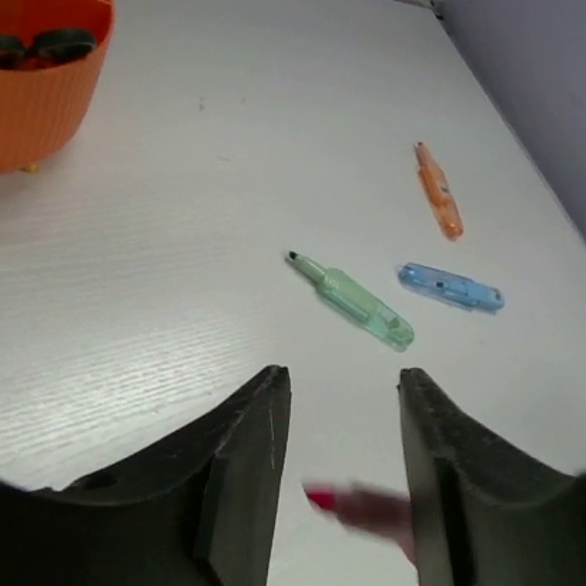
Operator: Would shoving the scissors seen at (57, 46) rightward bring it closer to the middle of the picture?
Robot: yes
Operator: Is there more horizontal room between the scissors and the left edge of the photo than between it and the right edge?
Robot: no
